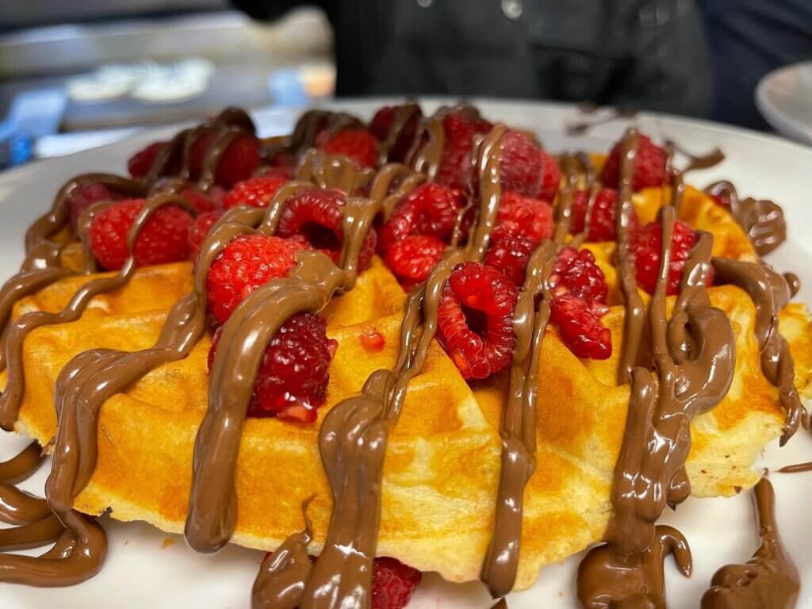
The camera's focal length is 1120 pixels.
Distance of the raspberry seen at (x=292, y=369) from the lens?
approx. 19.6 cm

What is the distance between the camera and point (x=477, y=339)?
approx. 21.1 cm

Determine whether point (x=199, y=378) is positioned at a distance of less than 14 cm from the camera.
no

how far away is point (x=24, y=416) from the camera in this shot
approx. 22.8 cm

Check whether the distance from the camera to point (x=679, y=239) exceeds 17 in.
no

